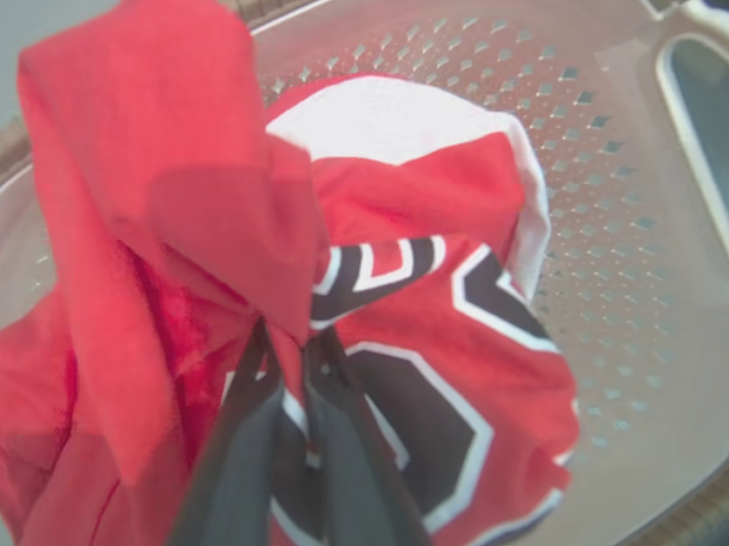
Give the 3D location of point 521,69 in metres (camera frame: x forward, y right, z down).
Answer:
(0.204, 0.070, -0.092)

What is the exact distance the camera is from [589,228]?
21.3cm

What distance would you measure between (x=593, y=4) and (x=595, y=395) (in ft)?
0.537

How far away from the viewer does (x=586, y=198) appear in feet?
0.688

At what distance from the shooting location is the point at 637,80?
0.601ft

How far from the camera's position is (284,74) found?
0.650 feet

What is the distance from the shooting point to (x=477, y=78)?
8.32 inches

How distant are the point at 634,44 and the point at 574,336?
0.411 ft

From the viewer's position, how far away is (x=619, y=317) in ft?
0.674

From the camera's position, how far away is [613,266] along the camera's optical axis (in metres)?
0.208

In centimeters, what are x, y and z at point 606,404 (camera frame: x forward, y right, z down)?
(20.1, 10.8, 5.9)

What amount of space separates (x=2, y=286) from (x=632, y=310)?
11.06 inches

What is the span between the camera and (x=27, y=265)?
17.9cm

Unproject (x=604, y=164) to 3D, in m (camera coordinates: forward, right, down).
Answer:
(0.203, 0.105, -0.048)

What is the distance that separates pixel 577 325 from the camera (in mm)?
218

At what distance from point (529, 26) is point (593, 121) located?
0.163 ft
